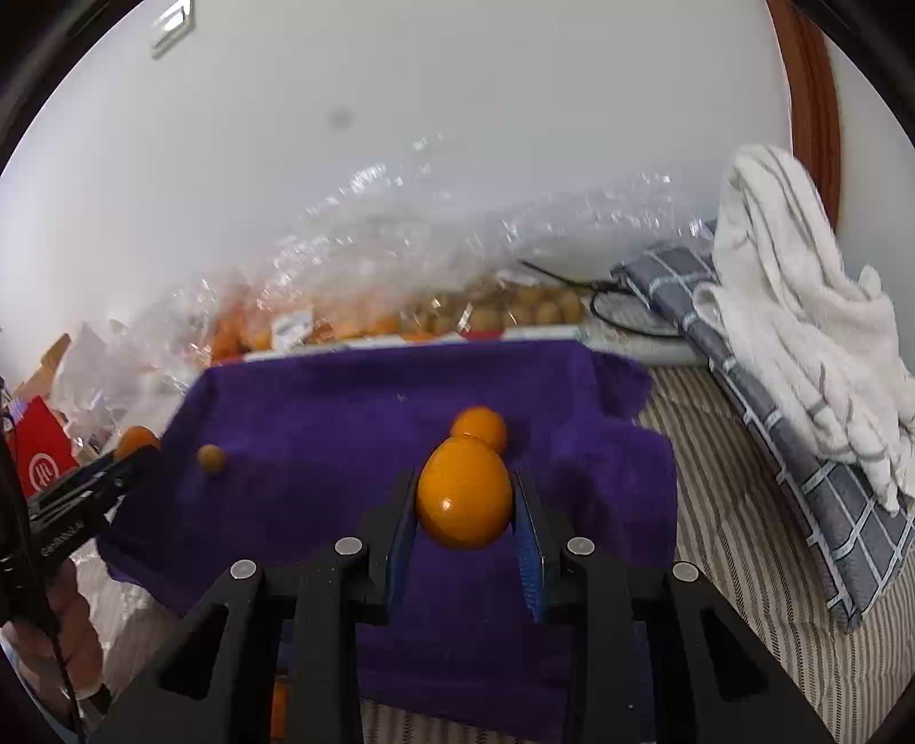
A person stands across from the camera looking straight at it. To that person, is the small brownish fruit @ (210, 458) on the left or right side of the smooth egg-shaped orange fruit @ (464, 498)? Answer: right
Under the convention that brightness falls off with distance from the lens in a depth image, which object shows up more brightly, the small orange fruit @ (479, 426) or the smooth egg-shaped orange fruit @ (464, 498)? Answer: the smooth egg-shaped orange fruit
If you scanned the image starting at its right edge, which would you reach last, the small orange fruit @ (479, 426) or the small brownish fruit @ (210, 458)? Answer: the small brownish fruit
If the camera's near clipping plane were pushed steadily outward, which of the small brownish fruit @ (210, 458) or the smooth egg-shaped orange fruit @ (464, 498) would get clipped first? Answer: the smooth egg-shaped orange fruit
